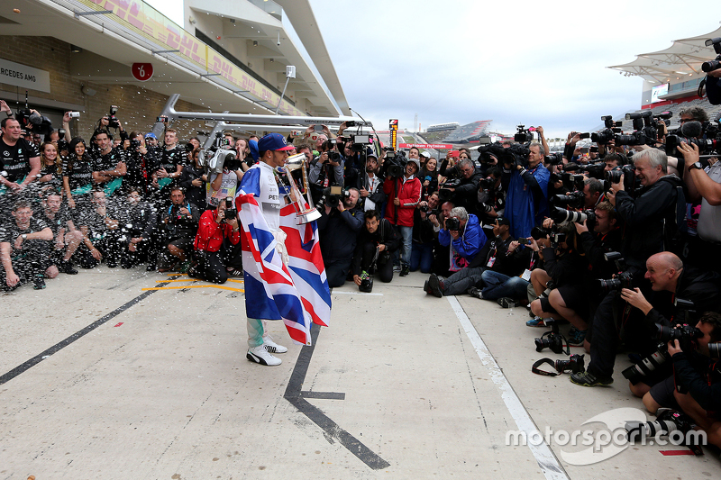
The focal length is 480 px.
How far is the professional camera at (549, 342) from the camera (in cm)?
450.0
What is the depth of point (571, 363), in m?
4.000
